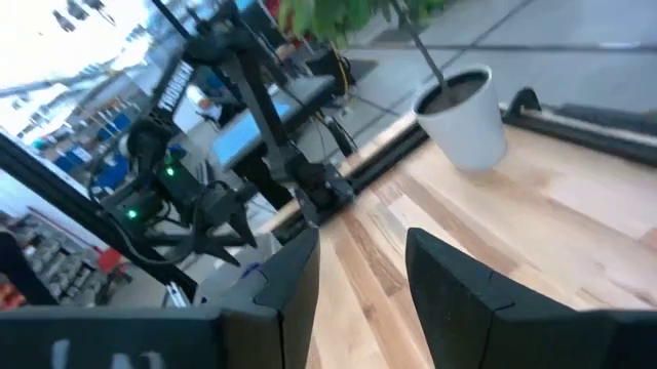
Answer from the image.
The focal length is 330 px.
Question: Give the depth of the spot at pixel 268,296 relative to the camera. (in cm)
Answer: 6.2 cm

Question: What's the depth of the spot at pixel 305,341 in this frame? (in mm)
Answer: 82 mm

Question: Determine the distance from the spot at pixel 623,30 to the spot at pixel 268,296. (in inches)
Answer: 115.0 in

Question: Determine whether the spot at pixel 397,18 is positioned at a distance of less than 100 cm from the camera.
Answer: yes

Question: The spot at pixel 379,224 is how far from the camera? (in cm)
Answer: 62.6 cm

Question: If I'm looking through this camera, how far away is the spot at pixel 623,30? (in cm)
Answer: 208.3 cm

